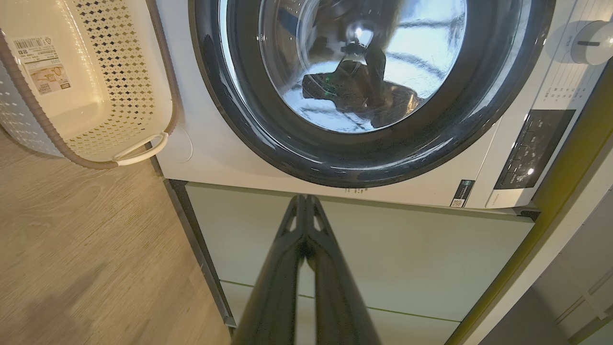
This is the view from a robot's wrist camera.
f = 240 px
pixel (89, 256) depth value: 0.43 m
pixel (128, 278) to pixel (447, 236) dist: 0.71 m
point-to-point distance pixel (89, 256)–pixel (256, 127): 0.41 m
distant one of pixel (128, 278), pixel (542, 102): pixel (128, 278)
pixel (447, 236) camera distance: 0.48 m
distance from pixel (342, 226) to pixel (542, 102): 0.41 m
